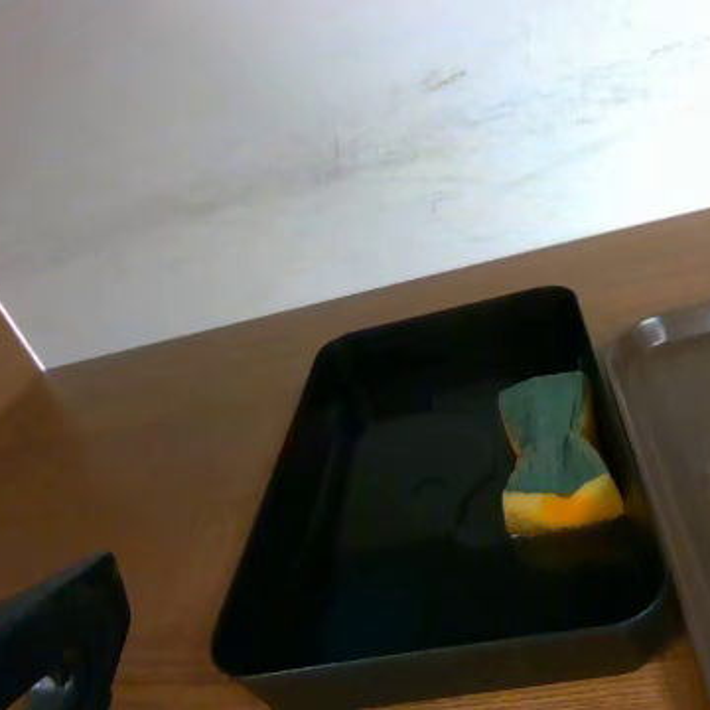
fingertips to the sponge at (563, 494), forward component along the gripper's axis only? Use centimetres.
Estimated 17.0cm.
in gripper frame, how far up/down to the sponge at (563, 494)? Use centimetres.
The gripper should go 11.7cm down.
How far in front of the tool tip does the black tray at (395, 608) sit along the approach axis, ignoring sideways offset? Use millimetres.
Something like 149mm.
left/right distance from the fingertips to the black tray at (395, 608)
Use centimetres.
From here, 2.2cm left.
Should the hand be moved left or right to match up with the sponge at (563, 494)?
My answer: right.
